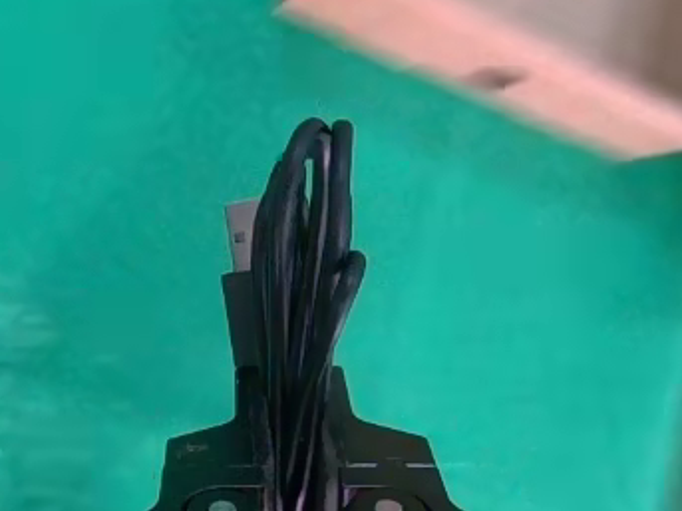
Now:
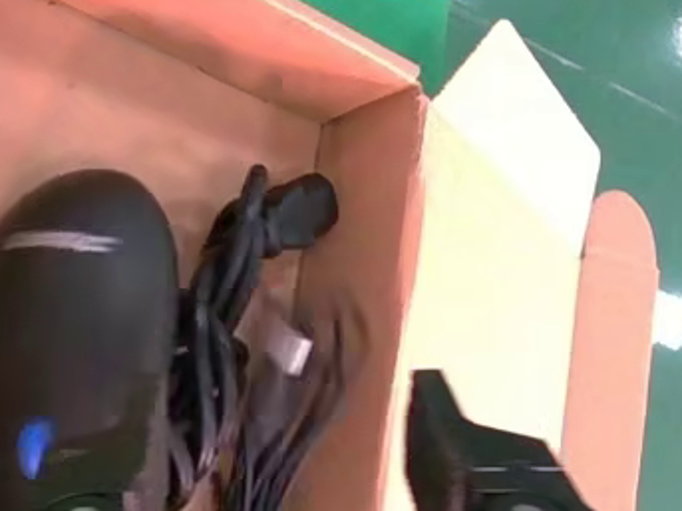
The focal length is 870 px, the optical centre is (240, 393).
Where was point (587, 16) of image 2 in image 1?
out of view
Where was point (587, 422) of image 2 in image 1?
out of view
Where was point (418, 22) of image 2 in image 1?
out of view
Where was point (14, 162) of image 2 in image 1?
out of view
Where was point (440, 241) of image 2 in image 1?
out of view
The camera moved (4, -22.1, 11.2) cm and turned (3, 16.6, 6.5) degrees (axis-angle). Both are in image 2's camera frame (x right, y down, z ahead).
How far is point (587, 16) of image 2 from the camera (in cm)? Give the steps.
Match in image 1: out of view, so can't triangulate
Depth by eye ≈ 45.1 cm
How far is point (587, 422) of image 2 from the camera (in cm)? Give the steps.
Match in image 1: out of view, so can't triangulate
Depth by eye ≈ 41.8 cm
